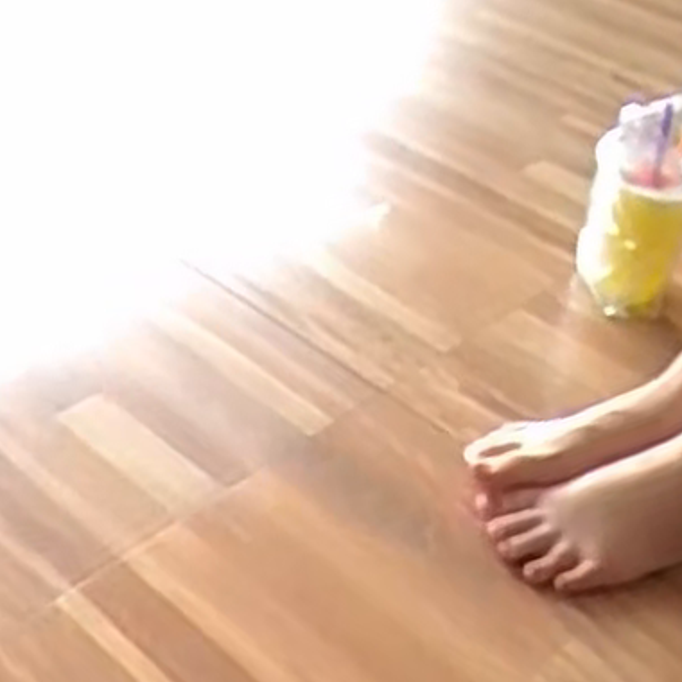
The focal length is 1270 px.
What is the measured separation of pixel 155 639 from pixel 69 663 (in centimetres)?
5.7

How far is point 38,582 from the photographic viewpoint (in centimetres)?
83.3

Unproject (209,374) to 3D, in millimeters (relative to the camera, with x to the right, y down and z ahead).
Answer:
(-102, 26, 981)

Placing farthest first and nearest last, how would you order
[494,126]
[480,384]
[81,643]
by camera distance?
1. [494,126]
2. [480,384]
3. [81,643]

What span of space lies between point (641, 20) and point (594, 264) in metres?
0.554

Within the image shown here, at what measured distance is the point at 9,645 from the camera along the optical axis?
2.581 feet

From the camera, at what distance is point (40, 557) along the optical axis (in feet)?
2.808

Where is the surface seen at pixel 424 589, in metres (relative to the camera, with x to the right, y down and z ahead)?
(0.056, 0.167, 0.870)

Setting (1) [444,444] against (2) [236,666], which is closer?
(2) [236,666]

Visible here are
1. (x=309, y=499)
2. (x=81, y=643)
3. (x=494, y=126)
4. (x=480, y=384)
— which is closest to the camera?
(x=81, y=643)

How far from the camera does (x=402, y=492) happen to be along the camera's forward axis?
0.920 meters

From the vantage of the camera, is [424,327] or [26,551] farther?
[424,327]

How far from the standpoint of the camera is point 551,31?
1.545m

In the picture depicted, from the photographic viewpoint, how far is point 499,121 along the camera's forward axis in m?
1.495

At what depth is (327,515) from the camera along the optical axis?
91.1 centimetres

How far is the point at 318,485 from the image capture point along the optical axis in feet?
3.044

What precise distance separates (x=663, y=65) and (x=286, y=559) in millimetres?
900

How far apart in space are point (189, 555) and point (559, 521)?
0.255 meters

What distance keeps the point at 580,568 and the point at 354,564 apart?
0.152 metres

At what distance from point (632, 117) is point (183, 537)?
1.612 feet

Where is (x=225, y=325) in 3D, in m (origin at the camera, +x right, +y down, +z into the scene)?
(-0.101, -0.013, 1.103)

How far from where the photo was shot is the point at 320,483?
930 millimetres

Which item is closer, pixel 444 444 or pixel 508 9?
pixel 444 444
